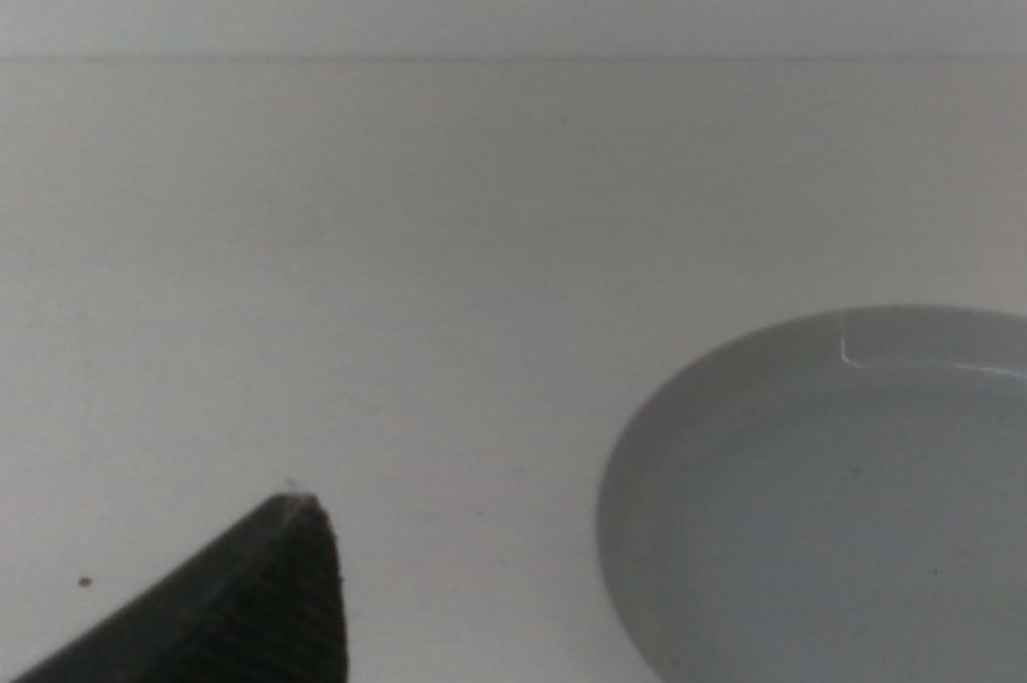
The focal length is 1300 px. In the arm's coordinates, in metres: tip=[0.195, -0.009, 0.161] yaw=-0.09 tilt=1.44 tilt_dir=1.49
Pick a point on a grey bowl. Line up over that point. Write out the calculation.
Grey bowl: pixel (976, 522)
Spot straight below the gripper: below the image
Error right in the image ≈ 0.073 m
Error up in the image ≈ 0.189 m
Image right, in the arm's axes = (cos(yaw), sin(yaw)) = (cos(-0.09), sin(-0.09)) = (0.996, -0.090)
Image up, in the arm's axes = (-sin(yaw), cos(yaw)) = (0.090, 0.996)
Move = error right · image right + error up · image up = 0.073 · (0.996, -0.090) + 0.189 · (0.090, 0.996) = (0.090, 0.182) m
Target = tip + move = (0.195, -0.009) + (0.090, 0.182) = (0.285, 0.173) m
Distance to move = √(0.090² + 0.182²) = 0.203 m
Already lined up (within 0.02 m)? 0.203 ≥ 0.02, so no
